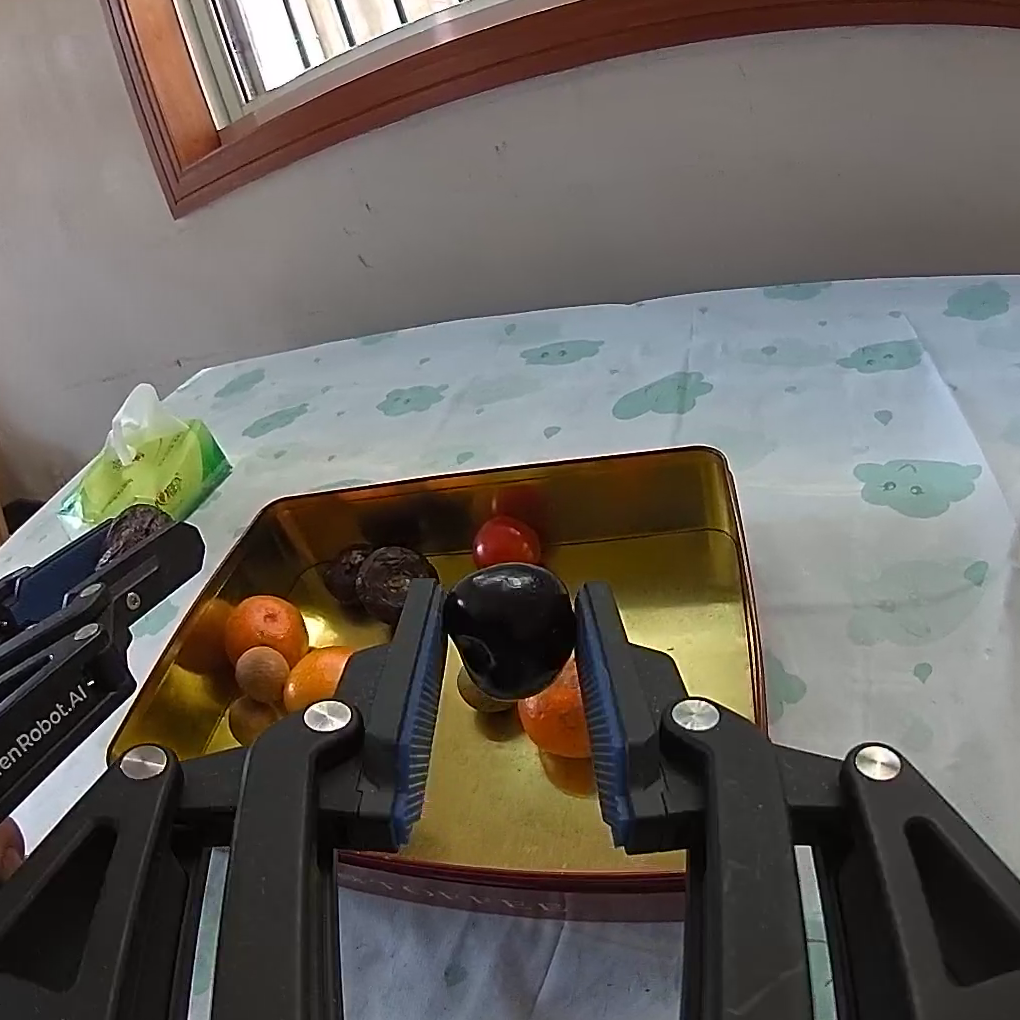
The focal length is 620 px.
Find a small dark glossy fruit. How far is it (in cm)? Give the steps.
Position in the image: (510, 617)
Endpoints: (460, 653), (570, 601)
Span in pixels = sqrt((570 - 460)^2 + (653 - 601)^2) = 122 px
True span: about 2.3 cm
Distance = focal length * true span / span in pixels = 620 * 2.3 / 122 = 11.7 cm
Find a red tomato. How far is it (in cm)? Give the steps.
Position in the image: (504, 540)
Endpoints: (474, 542), (538, 539)
Span in pixels = sqrt((538 - 474)^2 + (542 - 539)^2) = 64 px
True span: about 2.9 cm
Distance = focal length * true span / span in pixels = 620 * 2.9 / 64 = 28.1 cm
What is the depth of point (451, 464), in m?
0.398
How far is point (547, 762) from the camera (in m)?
0.203
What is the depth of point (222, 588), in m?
0.273
